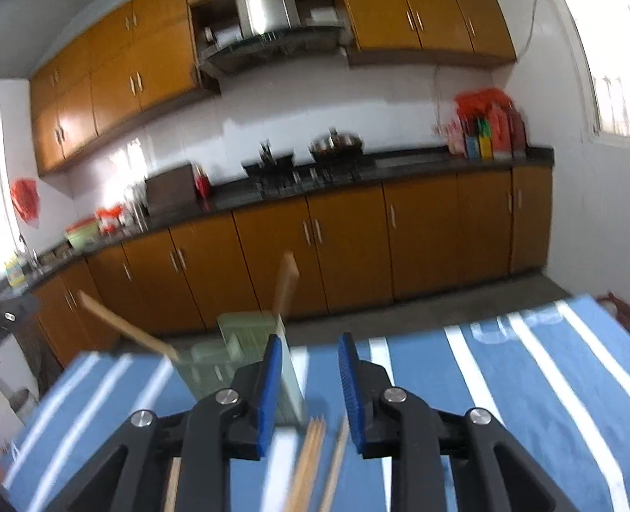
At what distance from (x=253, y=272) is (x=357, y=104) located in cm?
126.3

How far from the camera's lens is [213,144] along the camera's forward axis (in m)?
1.76

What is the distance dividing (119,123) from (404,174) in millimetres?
1724

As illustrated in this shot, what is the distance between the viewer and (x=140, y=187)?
1.76 metres

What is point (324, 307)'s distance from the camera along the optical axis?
1571 mm

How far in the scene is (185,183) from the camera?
1791 millimetres

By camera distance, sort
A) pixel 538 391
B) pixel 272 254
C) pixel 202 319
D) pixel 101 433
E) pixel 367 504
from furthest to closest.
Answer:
1. pixel 202 319
2. pixel 272 254
3. pixel 101 433
4. pixel 538 391
5. pixel 367 504

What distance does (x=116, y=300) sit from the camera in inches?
60.76

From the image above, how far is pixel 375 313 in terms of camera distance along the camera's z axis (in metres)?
1.57

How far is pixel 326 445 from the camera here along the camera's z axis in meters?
0.28

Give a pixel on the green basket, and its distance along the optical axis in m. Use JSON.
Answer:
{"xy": [242, 355], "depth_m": 0.263}

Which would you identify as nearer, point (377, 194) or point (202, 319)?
point (377, 194)

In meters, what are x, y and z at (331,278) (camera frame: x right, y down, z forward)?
(0.089, 0.117, 1.499)

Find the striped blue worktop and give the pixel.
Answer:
(543,388)

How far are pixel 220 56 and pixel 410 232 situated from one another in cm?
140.1

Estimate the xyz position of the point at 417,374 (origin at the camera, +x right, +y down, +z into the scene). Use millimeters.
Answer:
(148, 167, 363)

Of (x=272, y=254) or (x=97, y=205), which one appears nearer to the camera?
(x=272, y=254)

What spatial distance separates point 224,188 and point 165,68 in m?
0.93

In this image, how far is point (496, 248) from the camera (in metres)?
1.43
